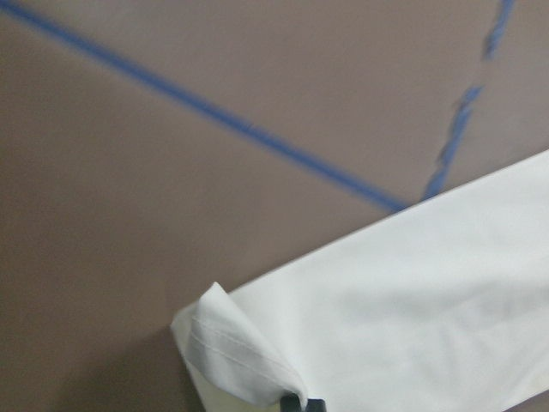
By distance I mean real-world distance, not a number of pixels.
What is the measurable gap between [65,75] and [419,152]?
255 millimetres

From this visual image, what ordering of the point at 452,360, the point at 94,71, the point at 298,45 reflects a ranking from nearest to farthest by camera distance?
the point at 452,360 < the point at 94,71 < the point at 298,45

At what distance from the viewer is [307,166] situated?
0.277 m

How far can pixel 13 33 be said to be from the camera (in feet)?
0.913

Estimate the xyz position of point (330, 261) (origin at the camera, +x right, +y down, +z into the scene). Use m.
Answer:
(0.036, 0.035, 0.260)

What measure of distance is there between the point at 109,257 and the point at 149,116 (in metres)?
0.098

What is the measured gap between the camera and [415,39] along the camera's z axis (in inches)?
12.36

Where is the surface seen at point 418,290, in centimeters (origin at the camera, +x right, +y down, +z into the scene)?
(9.4, 5.4, 26.2)

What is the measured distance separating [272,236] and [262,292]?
36 mm

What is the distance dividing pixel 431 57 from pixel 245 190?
18.2 cm

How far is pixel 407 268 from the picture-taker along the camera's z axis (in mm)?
265

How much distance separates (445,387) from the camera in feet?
0.818

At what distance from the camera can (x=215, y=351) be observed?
174 millimetres

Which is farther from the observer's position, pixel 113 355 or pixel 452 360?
pixel 452 360

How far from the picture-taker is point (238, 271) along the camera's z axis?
25.3 centimetres

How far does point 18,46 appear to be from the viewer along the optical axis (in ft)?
0.906

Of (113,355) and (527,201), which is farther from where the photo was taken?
(527,201)

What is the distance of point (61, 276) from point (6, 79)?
14.2 cm

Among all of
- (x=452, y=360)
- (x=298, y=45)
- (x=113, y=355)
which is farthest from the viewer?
(x=298, y=45)

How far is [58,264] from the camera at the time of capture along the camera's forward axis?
242 millimetres

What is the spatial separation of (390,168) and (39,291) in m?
0.240

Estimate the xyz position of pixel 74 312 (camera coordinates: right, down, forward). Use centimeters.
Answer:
(-11.9, 6.2, 23.7)
